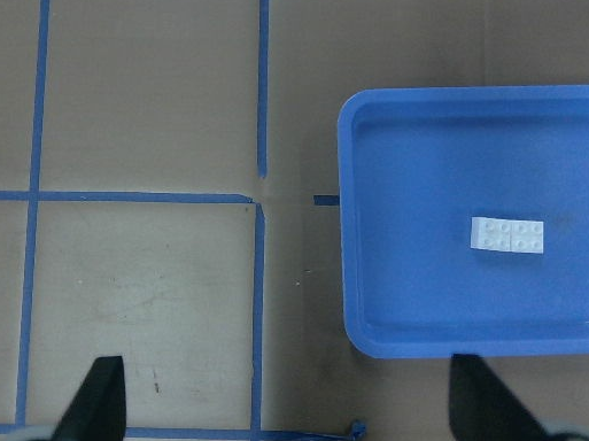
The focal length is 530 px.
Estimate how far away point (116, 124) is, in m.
0.572
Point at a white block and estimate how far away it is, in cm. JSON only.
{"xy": [491, 233], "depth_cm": 53.4}
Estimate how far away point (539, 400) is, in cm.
53.6
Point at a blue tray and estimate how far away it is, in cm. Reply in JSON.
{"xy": [433, 159], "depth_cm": 55.8}
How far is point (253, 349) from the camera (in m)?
0.547
